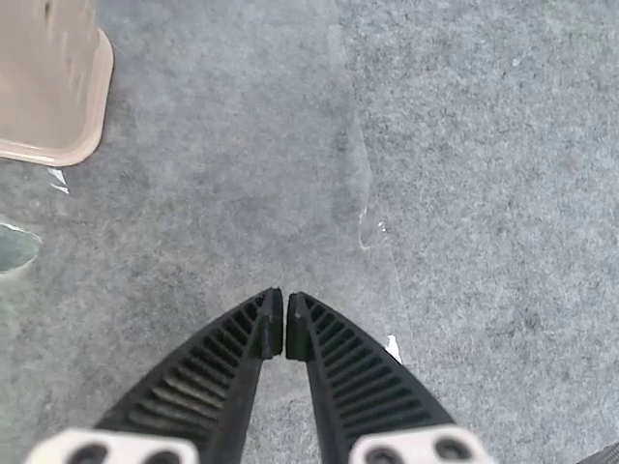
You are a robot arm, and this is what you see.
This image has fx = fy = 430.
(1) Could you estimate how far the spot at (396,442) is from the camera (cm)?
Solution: 7.5 centimeters
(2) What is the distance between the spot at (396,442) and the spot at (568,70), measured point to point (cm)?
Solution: 34.0 centimeters
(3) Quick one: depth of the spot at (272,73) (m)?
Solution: 0.248 meters
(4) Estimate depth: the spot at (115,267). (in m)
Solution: 0.211 meters
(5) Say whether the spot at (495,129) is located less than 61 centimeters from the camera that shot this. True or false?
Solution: True
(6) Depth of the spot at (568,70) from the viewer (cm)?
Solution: 32.3 centimeters
